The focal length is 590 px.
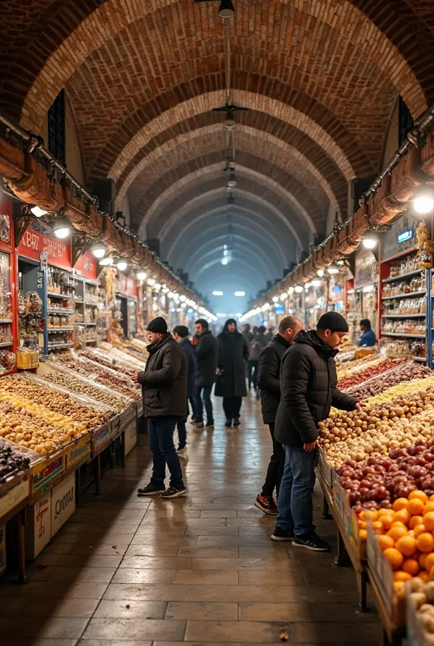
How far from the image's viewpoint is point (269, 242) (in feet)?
92.6

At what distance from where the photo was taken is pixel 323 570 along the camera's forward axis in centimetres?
416

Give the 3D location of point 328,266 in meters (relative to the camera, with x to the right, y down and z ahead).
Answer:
(2.41, -1.21, 12.81)

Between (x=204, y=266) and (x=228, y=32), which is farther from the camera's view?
(x=204, y=266)

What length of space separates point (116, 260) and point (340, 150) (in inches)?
189

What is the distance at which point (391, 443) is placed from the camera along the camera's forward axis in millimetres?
4174

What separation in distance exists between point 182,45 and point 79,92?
1.88m

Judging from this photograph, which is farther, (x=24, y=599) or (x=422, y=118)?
(x=422, y=118)

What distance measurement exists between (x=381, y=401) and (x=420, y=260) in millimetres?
2954

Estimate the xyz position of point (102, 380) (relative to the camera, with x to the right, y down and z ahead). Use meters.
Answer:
(-1.68, 0.85, 8.74)

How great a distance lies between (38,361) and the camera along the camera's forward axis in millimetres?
7494

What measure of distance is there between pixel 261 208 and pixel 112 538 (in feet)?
63.6

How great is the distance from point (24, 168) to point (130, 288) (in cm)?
1056

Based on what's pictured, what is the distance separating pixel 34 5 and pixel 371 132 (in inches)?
243

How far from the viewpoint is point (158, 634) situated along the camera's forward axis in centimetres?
324

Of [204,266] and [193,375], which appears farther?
[204,266]

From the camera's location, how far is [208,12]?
8821mm

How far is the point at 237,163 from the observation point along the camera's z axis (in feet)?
55.9

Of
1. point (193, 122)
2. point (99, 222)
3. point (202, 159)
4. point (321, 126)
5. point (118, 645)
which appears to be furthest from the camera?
point (202, 159)

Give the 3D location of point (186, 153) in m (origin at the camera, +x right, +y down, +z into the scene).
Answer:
(-0.82, -4.49, 15.78)

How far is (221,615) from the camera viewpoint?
3469mm

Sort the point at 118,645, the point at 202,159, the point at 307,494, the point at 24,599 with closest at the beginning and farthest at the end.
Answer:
the point at 118,645 → the point at 24,599 → the point at 307,494 → the point at 202,159

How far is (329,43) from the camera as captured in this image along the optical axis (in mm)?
8910
